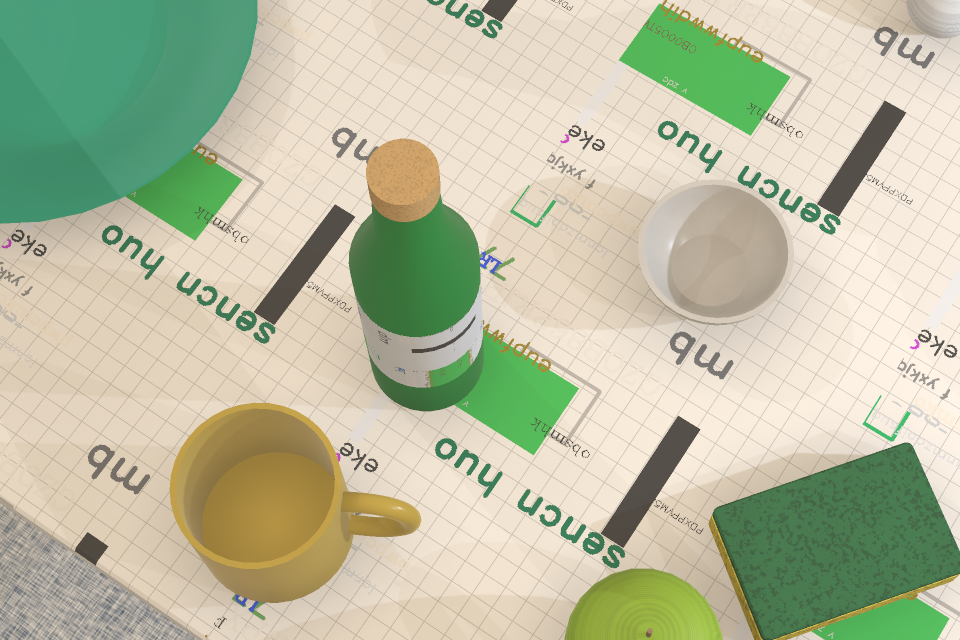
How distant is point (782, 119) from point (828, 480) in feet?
0.707

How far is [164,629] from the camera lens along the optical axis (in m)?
1.657

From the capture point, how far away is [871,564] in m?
0.877

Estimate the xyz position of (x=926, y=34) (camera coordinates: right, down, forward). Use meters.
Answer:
(0.249, -0.159, 0.996)

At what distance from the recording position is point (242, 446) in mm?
903

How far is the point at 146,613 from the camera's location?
166.3 centimetres

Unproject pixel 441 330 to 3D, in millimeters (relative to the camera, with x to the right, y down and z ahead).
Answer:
(-18, 5, 826)

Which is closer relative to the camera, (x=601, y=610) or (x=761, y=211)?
(x=601, y=610)

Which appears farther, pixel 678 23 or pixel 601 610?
pixel 678 23

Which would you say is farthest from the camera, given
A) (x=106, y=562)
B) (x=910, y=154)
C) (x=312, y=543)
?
(x=910, y=154)

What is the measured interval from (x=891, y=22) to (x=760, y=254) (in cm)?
16.8

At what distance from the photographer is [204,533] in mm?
910

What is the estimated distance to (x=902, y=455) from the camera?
896mm

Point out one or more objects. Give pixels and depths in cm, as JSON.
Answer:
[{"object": "bowl", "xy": [715, 252], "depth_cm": 95.9}, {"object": "sponge", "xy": [835, 544], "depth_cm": 88.0}]

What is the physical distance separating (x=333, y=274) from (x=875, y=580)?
1.065 feet

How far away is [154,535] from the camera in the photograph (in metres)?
0.914

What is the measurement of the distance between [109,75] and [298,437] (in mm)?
255

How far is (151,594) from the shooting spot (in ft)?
2.964
